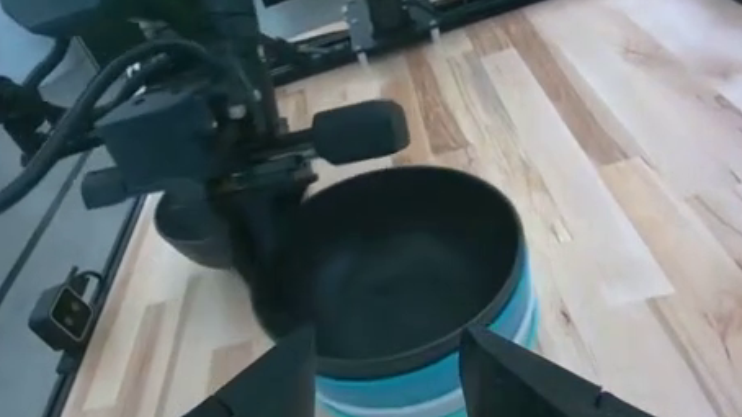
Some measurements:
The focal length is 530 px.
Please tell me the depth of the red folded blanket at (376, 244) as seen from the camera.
I'd need a view that shows the red folded blanket, and this one doesn't.
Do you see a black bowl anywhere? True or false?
True
